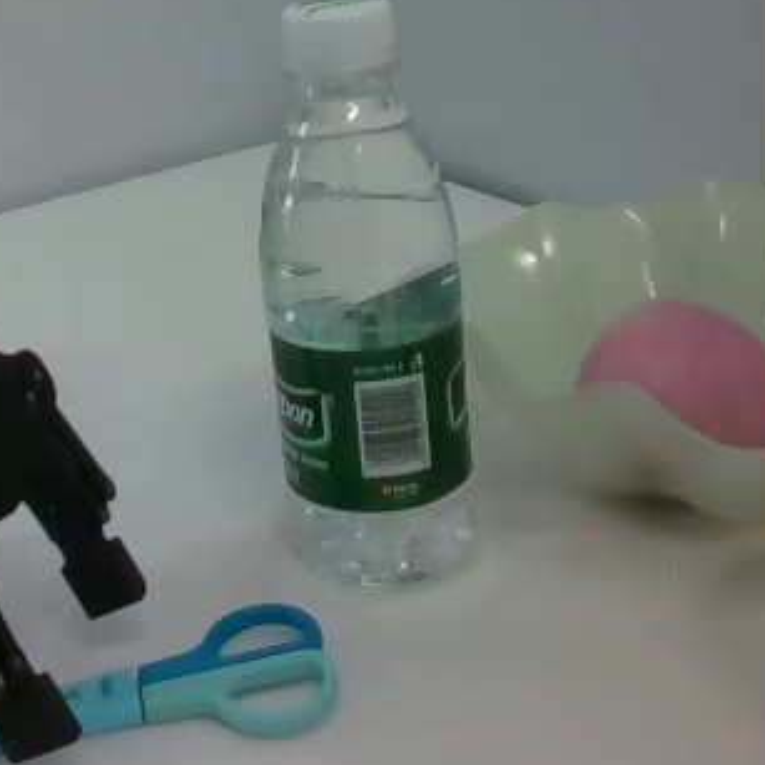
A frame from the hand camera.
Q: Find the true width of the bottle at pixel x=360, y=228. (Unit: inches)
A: 2.3 inches.
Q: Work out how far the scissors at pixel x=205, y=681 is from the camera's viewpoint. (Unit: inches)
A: 16.4 inches.
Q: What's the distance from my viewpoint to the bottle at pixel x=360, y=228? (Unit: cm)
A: 43.5 centimeters.
